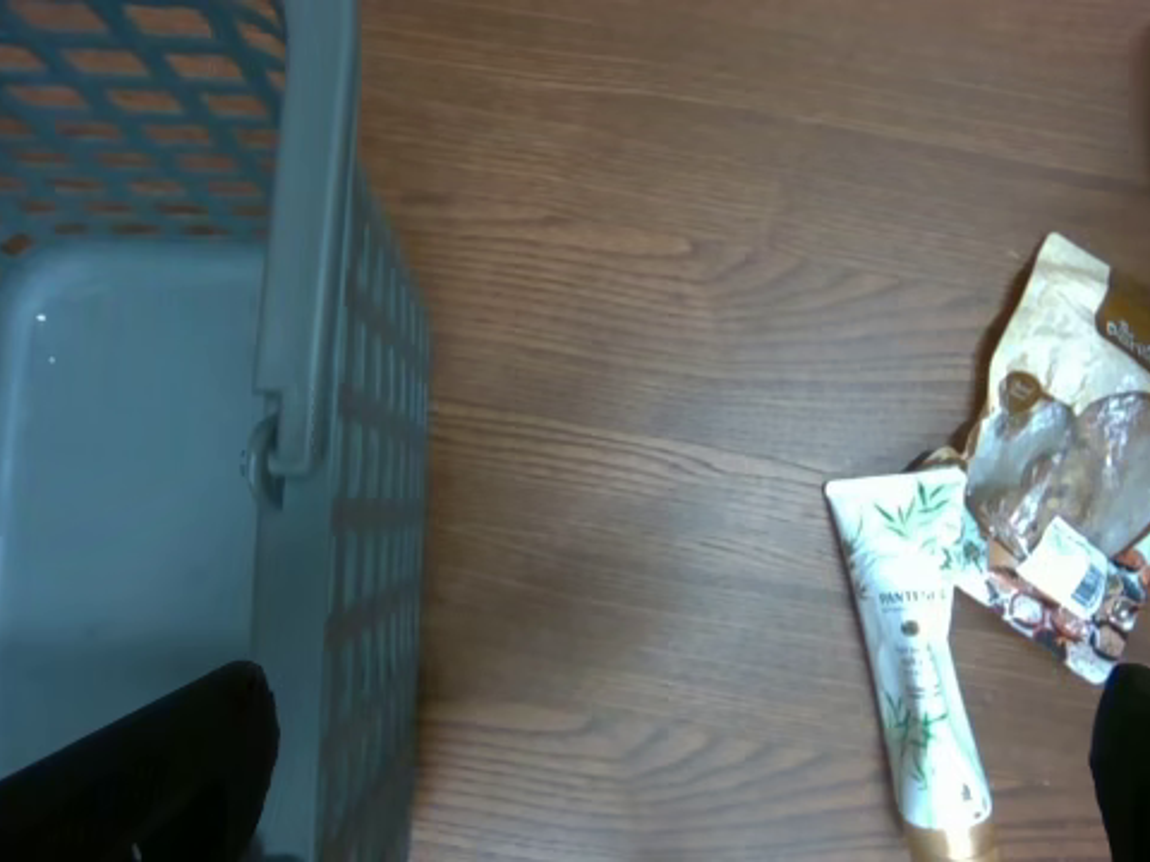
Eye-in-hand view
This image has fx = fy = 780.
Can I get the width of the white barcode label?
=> About 0.047 metres
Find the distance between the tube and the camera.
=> About 0.430 metres
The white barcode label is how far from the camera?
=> About 0.434 metres
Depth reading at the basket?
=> About 0.440 metres
